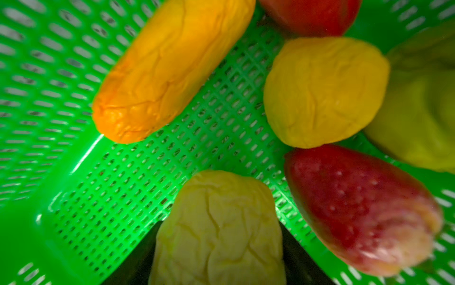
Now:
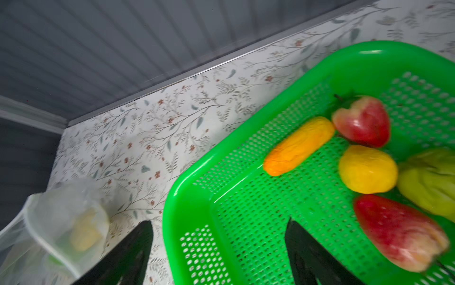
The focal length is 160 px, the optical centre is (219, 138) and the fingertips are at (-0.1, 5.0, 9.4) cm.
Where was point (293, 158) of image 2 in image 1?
[164, 92]
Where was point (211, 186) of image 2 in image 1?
out of view
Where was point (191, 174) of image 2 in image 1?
out of view
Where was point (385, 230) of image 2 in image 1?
[342, 220]
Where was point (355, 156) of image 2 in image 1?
[304, 63]
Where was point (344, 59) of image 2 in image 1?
out of view
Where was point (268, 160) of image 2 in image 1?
[97, 109]
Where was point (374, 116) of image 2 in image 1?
out of view
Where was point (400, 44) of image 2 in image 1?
out of view
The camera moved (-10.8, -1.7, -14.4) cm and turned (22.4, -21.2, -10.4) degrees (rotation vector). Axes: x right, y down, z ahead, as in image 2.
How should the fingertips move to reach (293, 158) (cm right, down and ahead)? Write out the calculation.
Same point in image 1: (164, 92)
Lens distortion: small
Corrected for the turn = (164, 92) rotated by (-22.4, 21.2, 10.4) degrees = (229, 154)
Parallax in x = 229 - 293 = -64 px
Pixels from centre = 229 - 219 = 10 px
Depth = (focal length · move right - pixels from centre · move ahead) / parallax = (160 · (-10.8) - 10 · (-14.4)) / (-64) = (-1728 - (-144)) / (-64) = -1584 / (-64) = 24.8 cm
Right of the camera ≈ 11.6 cm
Down from the camera ≈ 2.9 cm
From the fingertips = (right, down, depth) - fingertips = (11.6, 2.9, 24.8) - (-0.1, 5.0, 9.4) = (11.7, -2.1, 15.4) cm
Would closing now pinch that exact spot? no
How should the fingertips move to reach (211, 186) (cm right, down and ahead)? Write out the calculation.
Same point in image 1: out of view, so can't triangulate
Depth ≈ 27.9 cm
Right of the camera ≈ -1.4 cm
Down from the camera ≈ 7.8 cm
From the fingertips = (right, down, depth) - fingertips = (-1.4, 7.8, 27.9) - (-0.1, 5.0, 9.4) = (-1.3, 2.8, 18.5) cm
Would closing now pinch that exact spot? no
